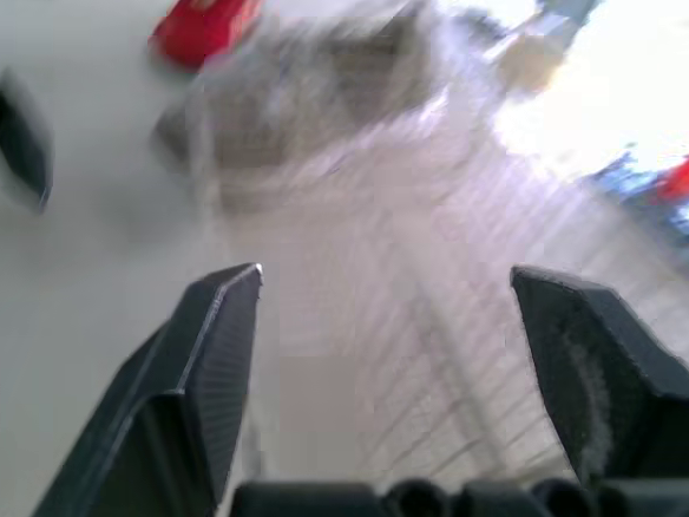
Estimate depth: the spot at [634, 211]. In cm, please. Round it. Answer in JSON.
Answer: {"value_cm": 43}
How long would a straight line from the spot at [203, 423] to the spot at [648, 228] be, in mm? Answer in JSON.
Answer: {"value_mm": 466}
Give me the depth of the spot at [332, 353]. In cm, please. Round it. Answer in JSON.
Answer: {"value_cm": 29}
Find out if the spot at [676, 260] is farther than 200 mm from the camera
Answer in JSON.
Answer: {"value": true}
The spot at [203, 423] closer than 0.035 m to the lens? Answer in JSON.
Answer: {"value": false}
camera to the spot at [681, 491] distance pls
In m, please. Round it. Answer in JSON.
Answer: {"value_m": 0.05}
